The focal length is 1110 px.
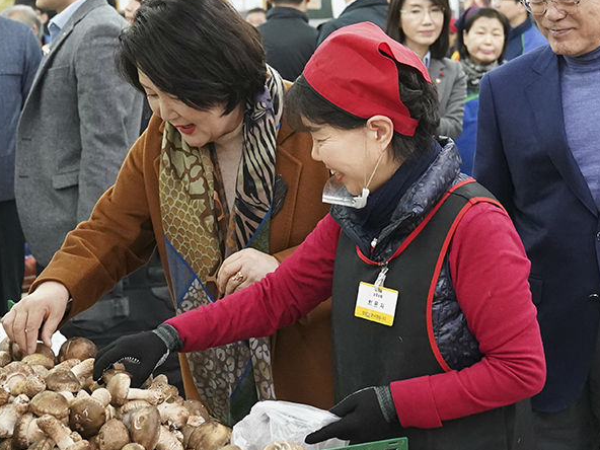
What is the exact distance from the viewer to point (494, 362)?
1.70 m

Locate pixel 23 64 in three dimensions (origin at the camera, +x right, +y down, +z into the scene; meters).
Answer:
(-1.22, -0.71, 4.98)

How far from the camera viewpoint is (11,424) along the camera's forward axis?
175 cm

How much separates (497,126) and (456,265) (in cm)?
65

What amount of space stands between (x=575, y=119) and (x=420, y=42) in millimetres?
2755

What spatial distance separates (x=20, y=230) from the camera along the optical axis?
5.20 metres

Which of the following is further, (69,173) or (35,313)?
(69,173)

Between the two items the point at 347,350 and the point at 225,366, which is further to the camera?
the point at 225,366

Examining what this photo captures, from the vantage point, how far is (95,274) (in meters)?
2.34

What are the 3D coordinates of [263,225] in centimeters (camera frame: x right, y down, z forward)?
(-7, 0, 221)

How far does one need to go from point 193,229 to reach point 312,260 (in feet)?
1.11

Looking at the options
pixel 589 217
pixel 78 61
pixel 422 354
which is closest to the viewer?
pixel 422 354

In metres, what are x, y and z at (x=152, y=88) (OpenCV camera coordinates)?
(-0.28, -0.26, 2.11)

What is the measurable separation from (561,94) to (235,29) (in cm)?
67

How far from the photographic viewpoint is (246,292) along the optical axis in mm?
2077

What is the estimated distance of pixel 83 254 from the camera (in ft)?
7.72

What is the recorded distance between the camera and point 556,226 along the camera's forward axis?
7.23 feet

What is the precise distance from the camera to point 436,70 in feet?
16.6

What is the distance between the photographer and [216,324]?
81.1 inches

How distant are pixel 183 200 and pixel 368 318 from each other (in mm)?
592

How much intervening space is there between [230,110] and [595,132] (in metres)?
0.72

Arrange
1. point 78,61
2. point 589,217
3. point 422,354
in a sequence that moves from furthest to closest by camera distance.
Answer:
point 78,61 → point 589,217 → point 422,354

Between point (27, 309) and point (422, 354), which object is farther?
point (27, 309)
